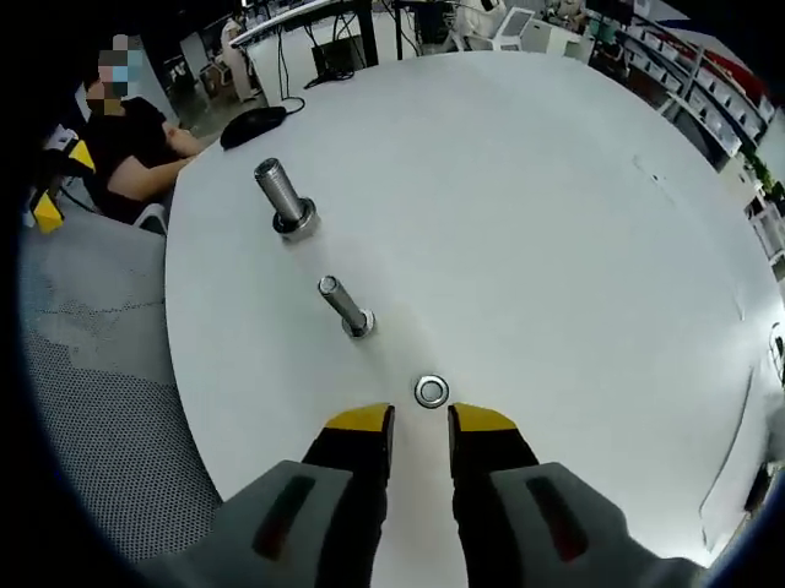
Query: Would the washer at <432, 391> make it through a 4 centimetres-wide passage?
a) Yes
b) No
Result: a)
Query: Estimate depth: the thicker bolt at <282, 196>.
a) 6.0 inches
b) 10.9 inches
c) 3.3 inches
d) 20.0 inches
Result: a)
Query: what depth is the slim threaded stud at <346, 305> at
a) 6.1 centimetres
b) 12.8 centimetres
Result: b)
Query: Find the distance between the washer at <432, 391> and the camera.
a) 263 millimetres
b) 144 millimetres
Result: b)
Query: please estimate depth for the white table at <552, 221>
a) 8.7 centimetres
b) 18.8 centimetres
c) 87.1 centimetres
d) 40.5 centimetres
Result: b)
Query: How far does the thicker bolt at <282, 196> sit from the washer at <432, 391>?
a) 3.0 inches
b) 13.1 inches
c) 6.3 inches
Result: c)
